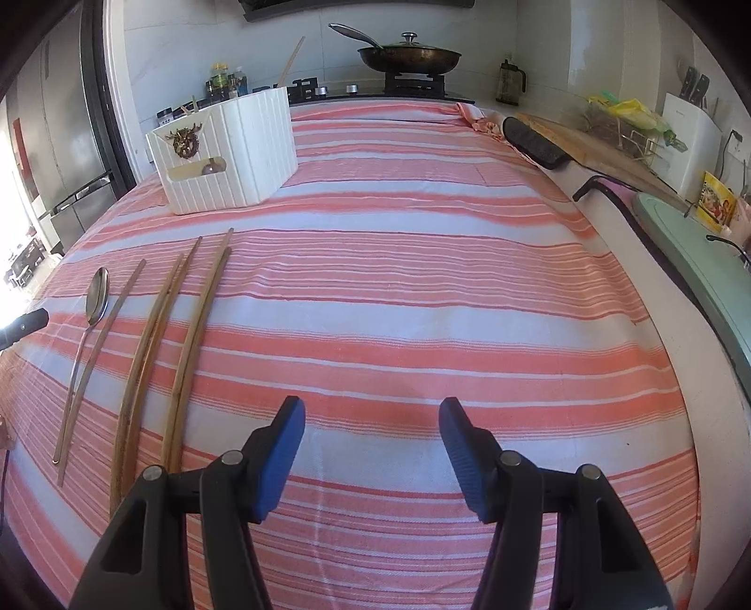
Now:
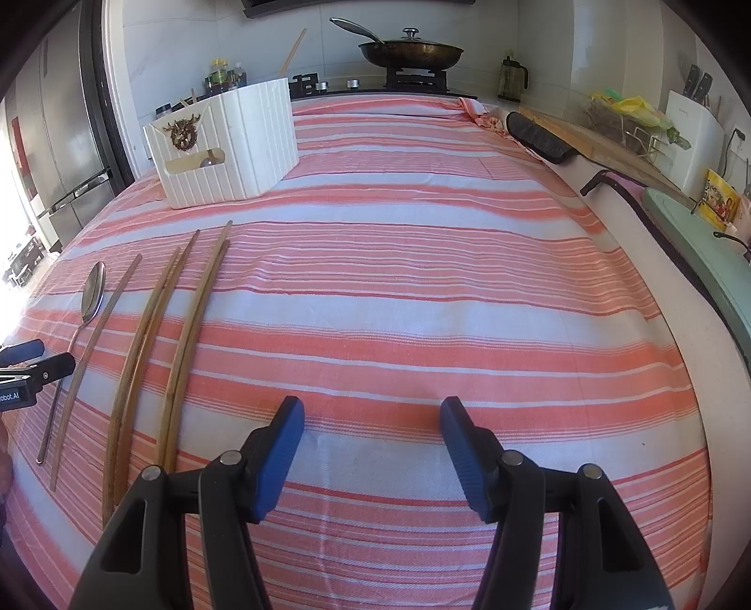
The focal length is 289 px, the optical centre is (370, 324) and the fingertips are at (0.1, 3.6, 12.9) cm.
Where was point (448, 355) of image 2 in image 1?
[436, 357]
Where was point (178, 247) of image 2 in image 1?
[181, 253]
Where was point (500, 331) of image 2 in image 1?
[486, 335]
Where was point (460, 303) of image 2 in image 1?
[448, 309]
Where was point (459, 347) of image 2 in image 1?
[446, 350]
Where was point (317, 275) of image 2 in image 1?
[314, 282]
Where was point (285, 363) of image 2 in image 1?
[284, 365]
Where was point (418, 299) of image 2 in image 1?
[409, 304]
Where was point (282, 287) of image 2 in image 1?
[282, 294]
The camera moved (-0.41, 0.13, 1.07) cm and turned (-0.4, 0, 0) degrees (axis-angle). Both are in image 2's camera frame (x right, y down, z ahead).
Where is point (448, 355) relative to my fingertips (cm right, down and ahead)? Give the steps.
Match in image 1: (436, 357)
Lens distortion: too large to triangulate
Depth by eye ≈ 13.9 cm
Right of the camera = (x - centre x) · depth / focal length = (448 - 370) · 13.9 / 289 = 3.8 cm
Down from the camera = (y - centre y) · depth / focal length = (355 - 324) · 13.9 / 289 = 1.5 cm
From the fingertips = (right, down, depth) - fingertips = (3.8, 1.5, 13.9) - (0.1, 3.6, 12.9) = (3.7, -2.1, 1.0) cm
Between the fingers? no
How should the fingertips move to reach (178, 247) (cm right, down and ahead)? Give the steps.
Match in image 1: (181, 253)
Lens distortion: too large to triangulate
Depth by eye ≈ 21.9 cm
Right of the camera ≈ -18.0 cm
Down from the camera ≈ -7.2 cm
From the fingertips = (right, down, depth) - fingertips = (-18.0, -7.2, 21.9) - (0.1, 3.6, 12.9) = (-18.1, -10.8, 9.0) cm
Between the fingers? no
